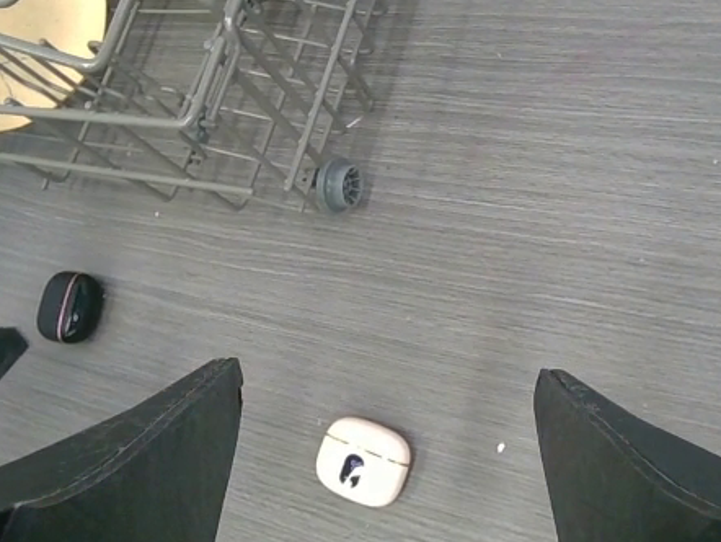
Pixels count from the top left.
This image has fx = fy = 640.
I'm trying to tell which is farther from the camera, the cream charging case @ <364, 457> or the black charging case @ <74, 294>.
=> The black charging case.
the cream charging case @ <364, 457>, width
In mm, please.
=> 52mm.
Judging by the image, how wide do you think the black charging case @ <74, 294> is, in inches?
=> 1.7in.
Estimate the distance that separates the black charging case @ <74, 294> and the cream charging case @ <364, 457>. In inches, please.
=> 9.9in.
